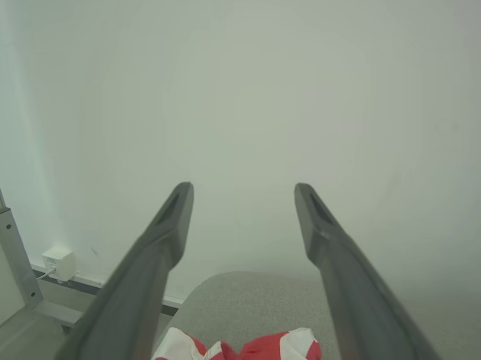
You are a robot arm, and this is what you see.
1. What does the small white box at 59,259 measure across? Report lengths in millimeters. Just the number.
98
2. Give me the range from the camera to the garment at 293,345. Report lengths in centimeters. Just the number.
27.8
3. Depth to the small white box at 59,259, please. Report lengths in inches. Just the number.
30.5
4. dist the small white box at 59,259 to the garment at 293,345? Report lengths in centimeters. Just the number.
80.0
